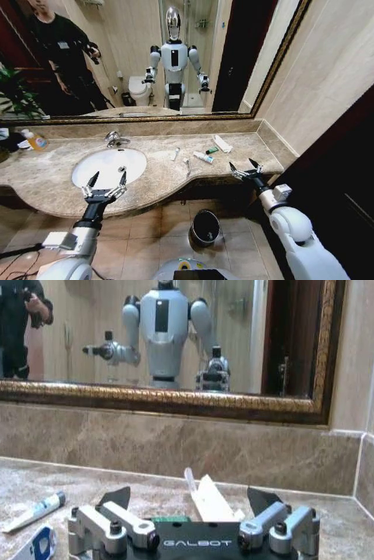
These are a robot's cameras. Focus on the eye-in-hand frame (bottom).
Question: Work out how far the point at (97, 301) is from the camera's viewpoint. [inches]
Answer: About 113.1 inches from the camera.

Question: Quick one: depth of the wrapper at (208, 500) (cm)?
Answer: It's roughly 52.0 centimetres from the lens.

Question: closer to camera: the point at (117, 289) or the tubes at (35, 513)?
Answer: The closer one is the tubes at (35, 513).

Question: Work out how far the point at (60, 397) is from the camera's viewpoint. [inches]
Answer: It's roughly 26.0 inches from the lens.

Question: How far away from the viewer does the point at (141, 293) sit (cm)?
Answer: Estimated at 255.2 centimetres.

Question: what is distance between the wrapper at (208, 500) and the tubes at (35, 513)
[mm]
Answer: Looks like 345 millimetres.

